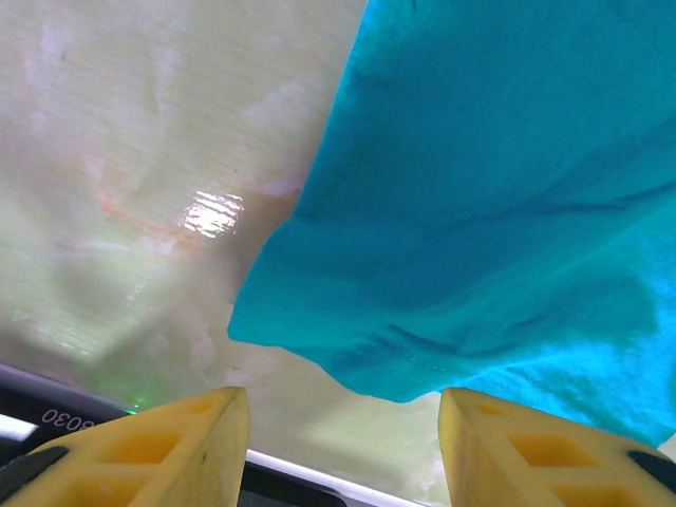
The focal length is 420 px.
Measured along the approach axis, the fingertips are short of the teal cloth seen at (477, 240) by 3.9 centimeters.
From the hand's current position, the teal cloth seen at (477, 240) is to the right.
